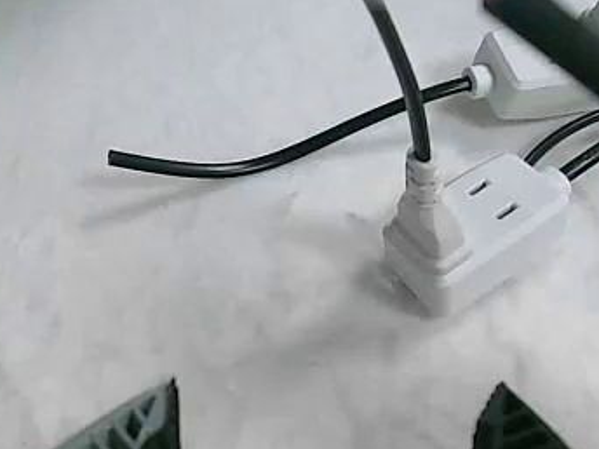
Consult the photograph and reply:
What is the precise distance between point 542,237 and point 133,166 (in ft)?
0.430

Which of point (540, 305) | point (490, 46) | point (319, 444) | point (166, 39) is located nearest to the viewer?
point (319, 444)

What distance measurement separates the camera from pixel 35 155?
0.278 metres

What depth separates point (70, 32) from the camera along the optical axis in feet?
1.036

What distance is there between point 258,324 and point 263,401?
0.081ft

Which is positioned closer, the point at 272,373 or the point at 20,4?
the point at 272,373

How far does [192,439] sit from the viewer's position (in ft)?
0.709

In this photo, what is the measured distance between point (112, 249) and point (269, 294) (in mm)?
55

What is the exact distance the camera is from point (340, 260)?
0.250 m

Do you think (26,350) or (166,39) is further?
(166,39)

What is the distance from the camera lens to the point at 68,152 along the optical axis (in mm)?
278

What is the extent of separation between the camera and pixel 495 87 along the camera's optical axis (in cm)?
26.9

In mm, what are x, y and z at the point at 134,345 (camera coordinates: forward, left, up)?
(233, 50, -37)

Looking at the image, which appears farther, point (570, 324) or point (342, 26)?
point (342, 26)

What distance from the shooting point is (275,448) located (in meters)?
0.215

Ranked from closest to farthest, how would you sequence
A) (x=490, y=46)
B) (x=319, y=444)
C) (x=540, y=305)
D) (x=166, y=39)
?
(x=319, y=444) → (x=540, y=305) → (x=490, y=46) → (x=166, y=39)

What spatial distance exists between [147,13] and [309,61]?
0.072 metres

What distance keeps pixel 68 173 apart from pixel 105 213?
2.4cm

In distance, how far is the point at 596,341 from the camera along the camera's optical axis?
0.764 ft

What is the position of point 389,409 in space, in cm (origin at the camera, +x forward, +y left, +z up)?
(22.1, -2.5, -5.2)

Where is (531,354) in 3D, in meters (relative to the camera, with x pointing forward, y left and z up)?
(0.231, -0.066, -0.037)

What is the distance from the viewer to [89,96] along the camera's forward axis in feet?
0.965
